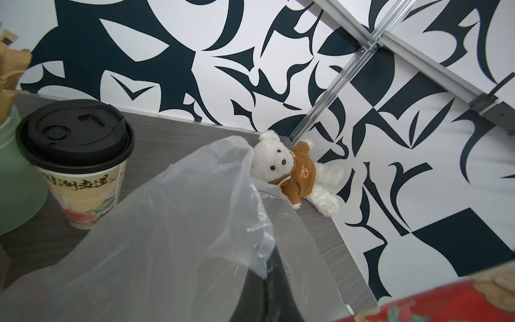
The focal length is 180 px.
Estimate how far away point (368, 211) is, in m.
0.577
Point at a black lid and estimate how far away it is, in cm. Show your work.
Location: (76, 136)
Edges: (72, 100), (78, 173)
Size in pixels = √((78 - 72)² + (173 - 100)²) = 73 px
Real size ≈ 7.4 cm
Distance = focal length × real size / size in pixels = 180 × 7.4 / 73 = 18.2 cm
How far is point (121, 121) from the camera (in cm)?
21.1
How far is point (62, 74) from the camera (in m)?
0.370
